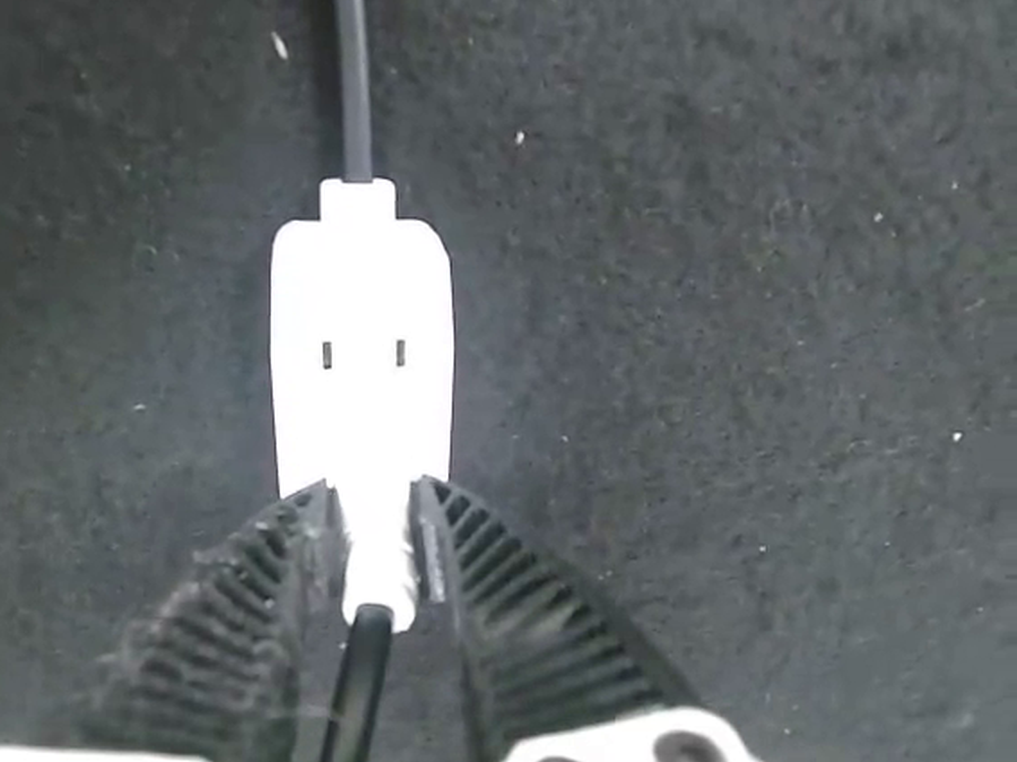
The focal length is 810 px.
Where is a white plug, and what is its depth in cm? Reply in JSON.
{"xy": [361, 277], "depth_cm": 13.4}
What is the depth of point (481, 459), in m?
0.158
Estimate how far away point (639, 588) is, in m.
0.175
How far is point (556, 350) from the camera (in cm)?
15.0
